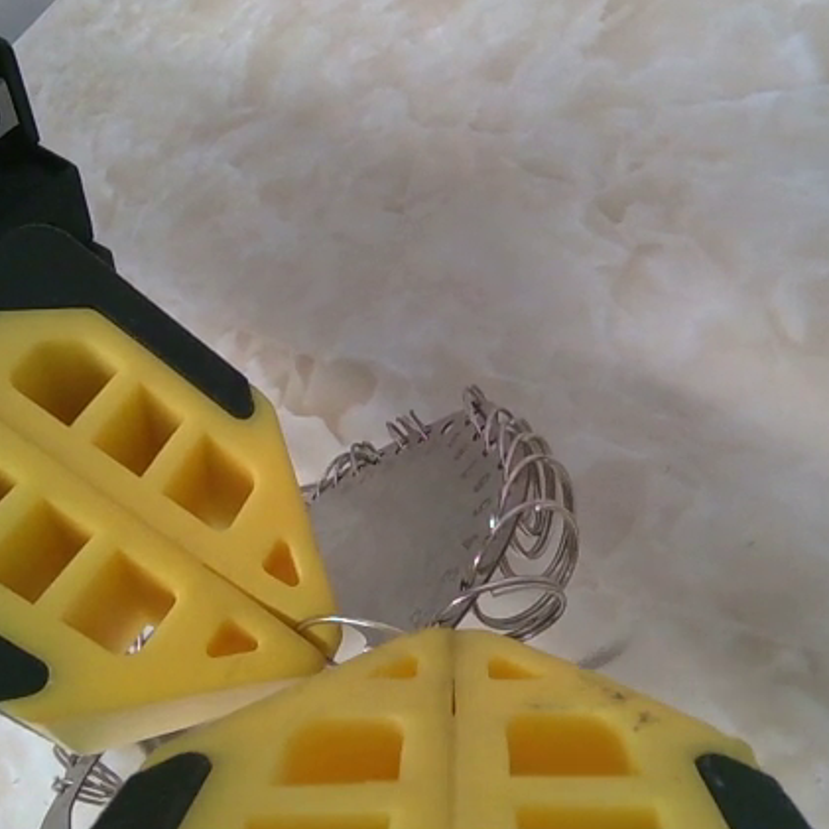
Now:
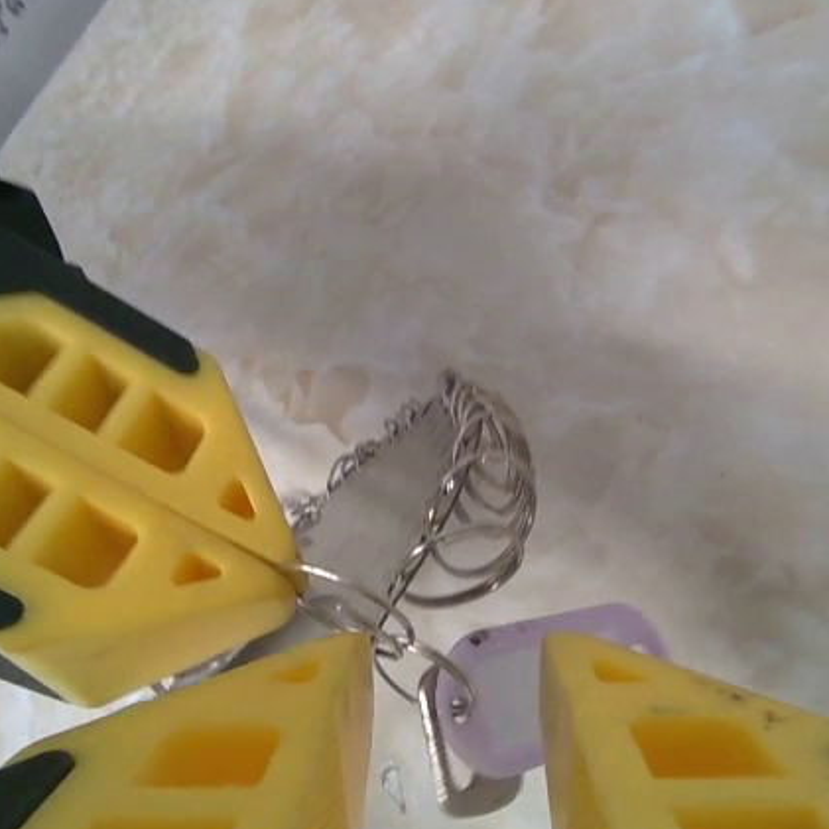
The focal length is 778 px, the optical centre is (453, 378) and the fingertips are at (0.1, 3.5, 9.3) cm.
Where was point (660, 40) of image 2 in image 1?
[728, 69]
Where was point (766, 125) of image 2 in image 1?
out of view
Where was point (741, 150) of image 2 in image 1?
[804, 201]
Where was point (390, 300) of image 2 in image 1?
[408, 297]
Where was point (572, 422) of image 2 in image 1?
[593, 461]
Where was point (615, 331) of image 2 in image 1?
[649, 372]
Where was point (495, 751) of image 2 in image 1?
out of view
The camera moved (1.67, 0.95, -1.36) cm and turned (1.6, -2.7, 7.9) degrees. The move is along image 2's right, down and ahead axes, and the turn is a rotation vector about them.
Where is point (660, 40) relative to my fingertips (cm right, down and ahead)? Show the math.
Match in image 1: (728, 69)
Lens distortion: small
With the camera's turn undone = (728, 69) rotated by (-1.6, 2.7, -7.9) degrees = (722, 52)
Disparity in x = 722 - 660 = 62 px
Pixels from centre = 722 - 453 = 269 px
Depth = (focal length × move right - pixels from centre × move ahead) / disparity = (778 × 1.67 - 269 × (-1.36)) / 62 = (1299.26 - (-365.84)) / 62 = 1665.1 / 62 = 26.9 cm
Right of the camera = (x - centre x) × depth / focal length = (660 - 453) × 26.9 / 778 = 7.2 cm
Down from the camera = (y - centre y) × depth / focal length = (40 - 378) × 26.9 / 778 = -11.7 cm
From the fingertips = (right, down, depth) - fingertips = (7.2, -11.7, 26.9) - (0.1, 3.5, 9.3) = (7.1, -15.2, 17.6) cm
If I closed now, would that point be between the fingertips? no
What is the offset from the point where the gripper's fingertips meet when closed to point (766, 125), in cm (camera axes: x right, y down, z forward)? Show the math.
Match in image 1: out of view, so can't triangulate
Depth by eye ≈ 22.6 cm
Right of the camera = (x - centre x) × depth / focal length = (766 - 453) × 22.6 / 778 = 9.1 cm
Down from the camera = (y - centre y) × depth / focal length = (125 - 378) × 22.6 / 778 = -7.3 cm
From the fingertips = (right, down, depth) - fingertips = (9.1, -7.3, 22.6) - (0.1, 3.5, 9.3) = (9.0, -10.8, 13.3) cm
If I closed now, would that point be between the fingertips? no
